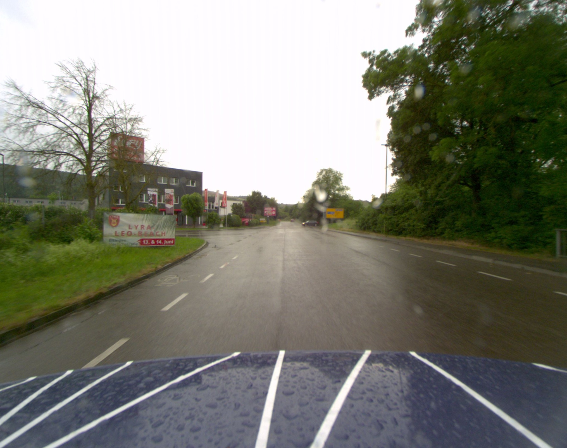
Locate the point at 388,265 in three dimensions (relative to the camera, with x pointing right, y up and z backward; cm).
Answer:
(366, -146, -888)

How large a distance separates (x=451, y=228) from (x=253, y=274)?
1361 centimetres

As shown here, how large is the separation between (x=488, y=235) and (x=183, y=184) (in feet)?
176

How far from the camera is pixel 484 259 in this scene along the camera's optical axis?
9038mm

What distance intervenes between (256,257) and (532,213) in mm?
12759

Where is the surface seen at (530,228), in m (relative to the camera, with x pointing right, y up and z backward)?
(10.55, -0.20, -10.87)

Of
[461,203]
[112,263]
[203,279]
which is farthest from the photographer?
[461,203]

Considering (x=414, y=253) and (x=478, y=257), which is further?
(x=414, y=253)

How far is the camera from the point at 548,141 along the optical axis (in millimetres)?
7944

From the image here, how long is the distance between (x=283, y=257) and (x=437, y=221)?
1358 cm

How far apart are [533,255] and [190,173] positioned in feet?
185

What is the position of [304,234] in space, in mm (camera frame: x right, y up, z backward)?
(2368, -1129, -28009)

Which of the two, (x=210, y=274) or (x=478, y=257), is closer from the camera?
(x=210, y=274)

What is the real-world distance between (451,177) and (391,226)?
8918 mm

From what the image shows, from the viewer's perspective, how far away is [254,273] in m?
8.12

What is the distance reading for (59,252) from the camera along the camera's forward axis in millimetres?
8557

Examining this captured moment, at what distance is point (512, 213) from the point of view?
11.6 metres

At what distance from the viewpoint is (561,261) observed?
7996 millimetres

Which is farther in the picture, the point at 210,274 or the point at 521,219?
the point at 521,219

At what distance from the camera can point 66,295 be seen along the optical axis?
5335mm

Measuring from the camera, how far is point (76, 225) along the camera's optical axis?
42.6ft

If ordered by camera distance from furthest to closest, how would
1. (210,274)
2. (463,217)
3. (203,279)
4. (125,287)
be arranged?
(463,217) → (210,274) → (203,279) → (125,287)

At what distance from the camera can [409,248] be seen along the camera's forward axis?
13.7 meters
